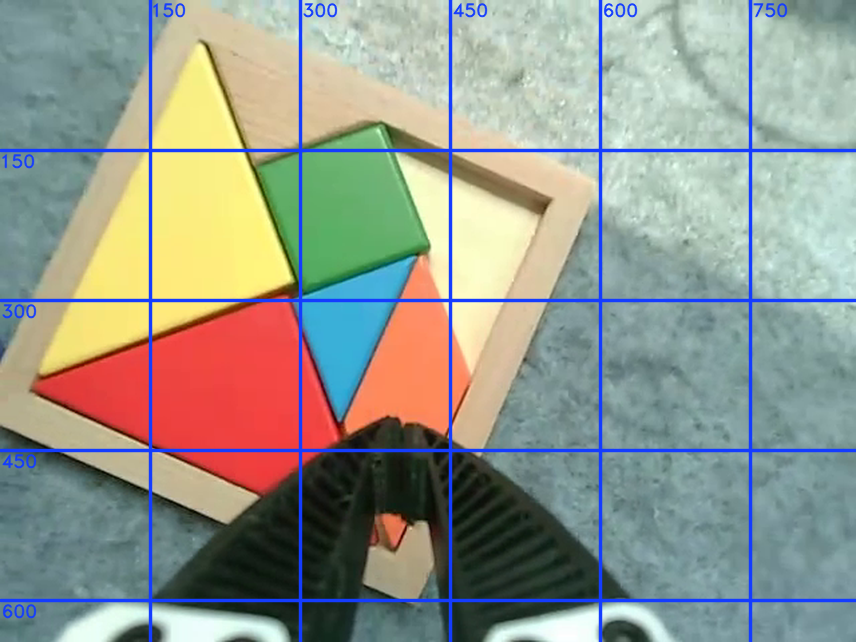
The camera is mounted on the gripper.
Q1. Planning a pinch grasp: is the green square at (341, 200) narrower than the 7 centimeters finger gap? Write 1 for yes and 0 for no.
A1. 1

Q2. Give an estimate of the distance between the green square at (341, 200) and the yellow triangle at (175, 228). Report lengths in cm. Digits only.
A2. 4.3

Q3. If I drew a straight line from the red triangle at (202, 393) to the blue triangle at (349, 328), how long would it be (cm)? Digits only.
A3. 4.0

